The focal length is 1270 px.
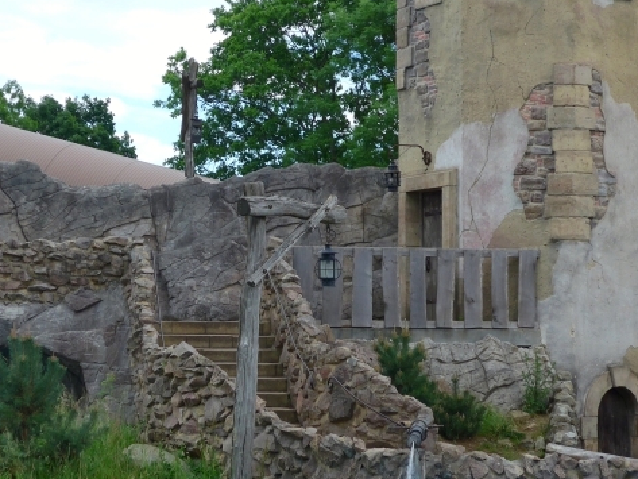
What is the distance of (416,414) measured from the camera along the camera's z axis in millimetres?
12137

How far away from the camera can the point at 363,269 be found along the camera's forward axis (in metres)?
16.2

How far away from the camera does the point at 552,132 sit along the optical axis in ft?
56.2

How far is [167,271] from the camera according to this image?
762 inches

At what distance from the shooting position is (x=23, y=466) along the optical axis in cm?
1141

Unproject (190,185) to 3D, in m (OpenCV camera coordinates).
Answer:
(-2.04, -0.86, 20.04)

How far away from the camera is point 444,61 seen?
700 inches

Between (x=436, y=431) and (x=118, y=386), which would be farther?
(x=118, y=386)

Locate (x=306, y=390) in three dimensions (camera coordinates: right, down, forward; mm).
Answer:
(-129, 1599, 13413)

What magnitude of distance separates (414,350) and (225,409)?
2.79m

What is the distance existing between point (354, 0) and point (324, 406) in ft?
62.3

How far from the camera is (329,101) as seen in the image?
2960 centimetres

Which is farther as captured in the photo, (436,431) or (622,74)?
(622,74)

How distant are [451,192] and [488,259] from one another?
115 cm

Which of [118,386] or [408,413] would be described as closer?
[408,413]

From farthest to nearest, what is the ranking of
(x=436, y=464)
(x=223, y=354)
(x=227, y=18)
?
(x=227, y=18)
(x=223, y=354)
(x=436, y=464)

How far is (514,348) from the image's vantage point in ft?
54.3

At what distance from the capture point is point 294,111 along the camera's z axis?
29551 mm

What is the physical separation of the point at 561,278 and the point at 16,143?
16497 mm

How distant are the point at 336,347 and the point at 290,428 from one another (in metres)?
1.45

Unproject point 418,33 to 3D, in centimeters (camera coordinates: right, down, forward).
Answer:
(144, -298, 1838)

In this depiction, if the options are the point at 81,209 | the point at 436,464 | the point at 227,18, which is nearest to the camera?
the point at 436,464

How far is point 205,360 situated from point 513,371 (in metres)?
4.68
